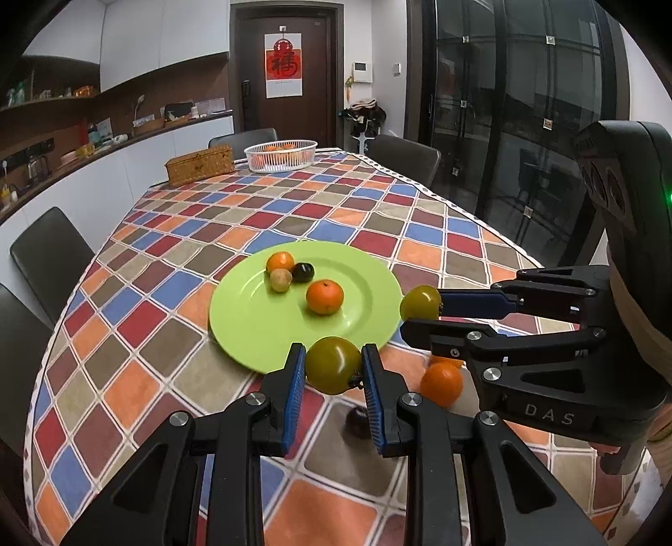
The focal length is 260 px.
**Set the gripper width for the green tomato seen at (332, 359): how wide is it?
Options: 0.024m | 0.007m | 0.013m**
0.024m

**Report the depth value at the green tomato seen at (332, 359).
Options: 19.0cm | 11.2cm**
11.2cm

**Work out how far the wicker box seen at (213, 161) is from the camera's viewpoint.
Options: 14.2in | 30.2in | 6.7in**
30.2in

